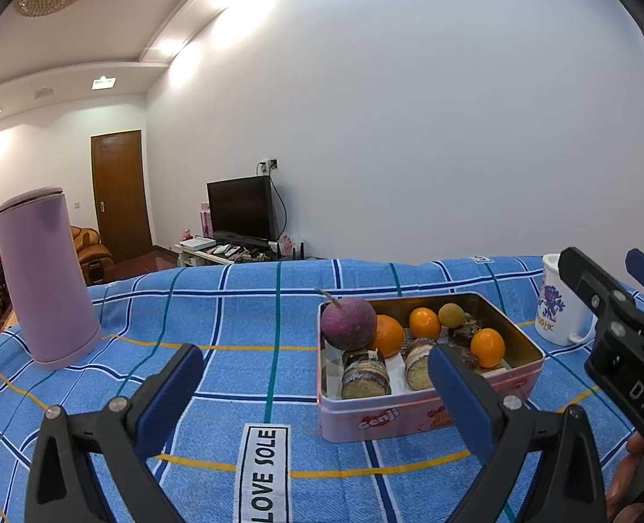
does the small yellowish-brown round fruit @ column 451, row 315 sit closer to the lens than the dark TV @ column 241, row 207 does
Yep.
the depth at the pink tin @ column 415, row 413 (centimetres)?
16.3 cm.
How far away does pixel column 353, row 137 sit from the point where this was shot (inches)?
53.5 in.
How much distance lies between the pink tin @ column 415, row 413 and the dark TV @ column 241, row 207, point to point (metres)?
1.886 m.
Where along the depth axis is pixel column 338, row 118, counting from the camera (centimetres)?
138.0 cm.
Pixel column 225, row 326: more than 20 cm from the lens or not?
Yep.
